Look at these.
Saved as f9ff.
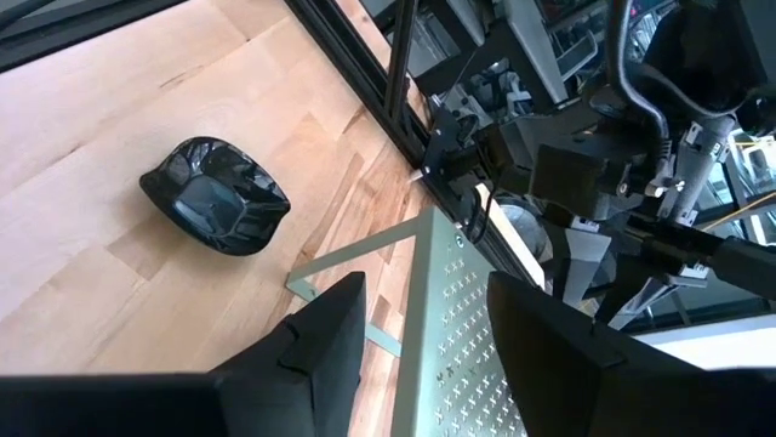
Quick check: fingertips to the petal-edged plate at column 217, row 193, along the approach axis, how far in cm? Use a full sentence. The approach-axis offset between the TCP and the petal-edged plate at column 217, row 193 is 16.3 cm.
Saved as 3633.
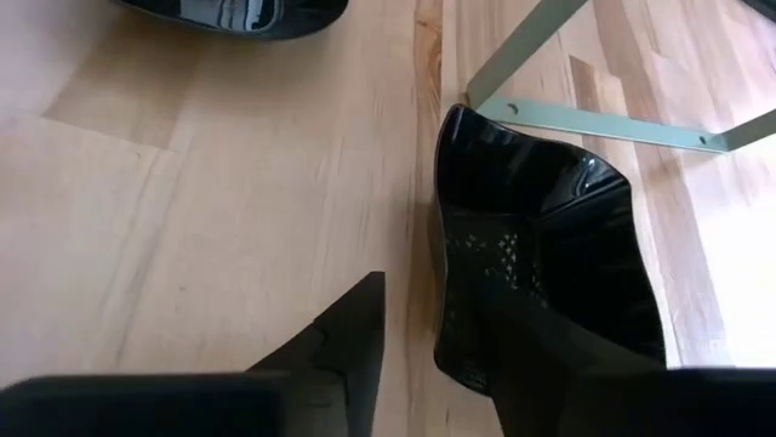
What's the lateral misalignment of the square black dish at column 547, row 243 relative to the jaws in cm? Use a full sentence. For the fingers to line up with the square black dish at column 547, row 243, the hand should shift 4.3 cm to the right.
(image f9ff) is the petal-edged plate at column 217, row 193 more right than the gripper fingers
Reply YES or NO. NO.
